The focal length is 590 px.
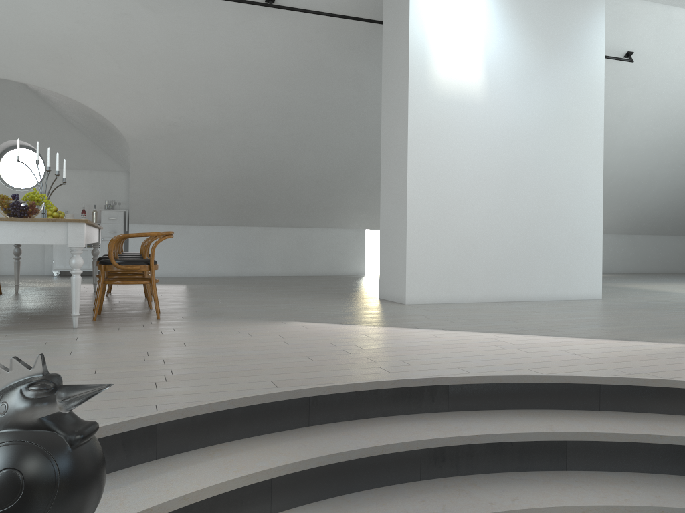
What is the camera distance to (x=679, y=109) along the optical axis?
1057 cm

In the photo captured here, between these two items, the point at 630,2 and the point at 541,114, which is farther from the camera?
the point at 630,2

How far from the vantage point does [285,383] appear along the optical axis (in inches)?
109

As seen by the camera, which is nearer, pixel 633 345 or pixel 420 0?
pixel 633 345

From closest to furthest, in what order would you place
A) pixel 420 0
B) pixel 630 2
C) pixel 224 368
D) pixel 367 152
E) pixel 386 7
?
pixel 224 368, pixel 420 0, pixel 386 7, pixel 630 2, pixel 367 152

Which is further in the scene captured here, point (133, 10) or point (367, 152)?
point (367, 152)

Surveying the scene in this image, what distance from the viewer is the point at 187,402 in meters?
2.41

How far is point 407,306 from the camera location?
614 centimetres

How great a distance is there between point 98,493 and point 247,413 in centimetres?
114

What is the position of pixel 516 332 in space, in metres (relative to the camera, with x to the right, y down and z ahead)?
(1.30, 0.70, 4.44)

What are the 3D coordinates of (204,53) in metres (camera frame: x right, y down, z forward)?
(-1.79, -2.41, 7.69)

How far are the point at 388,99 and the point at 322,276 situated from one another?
5007 mm

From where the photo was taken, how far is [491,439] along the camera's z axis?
102 inches

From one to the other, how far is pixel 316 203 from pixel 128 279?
576cm

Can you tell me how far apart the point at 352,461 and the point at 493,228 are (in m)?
4.74

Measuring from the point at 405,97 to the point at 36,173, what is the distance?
41545 millimetres

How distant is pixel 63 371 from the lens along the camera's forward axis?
2.94 metres

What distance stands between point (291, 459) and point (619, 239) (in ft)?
44.2

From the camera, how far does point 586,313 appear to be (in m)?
5.70

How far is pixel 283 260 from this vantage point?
11.1 m

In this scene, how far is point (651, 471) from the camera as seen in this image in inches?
103

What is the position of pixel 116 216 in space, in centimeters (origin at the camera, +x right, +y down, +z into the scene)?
(-391, -38, 1027)

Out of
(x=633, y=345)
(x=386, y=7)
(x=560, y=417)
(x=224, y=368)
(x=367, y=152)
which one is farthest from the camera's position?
(x=367, y=152)
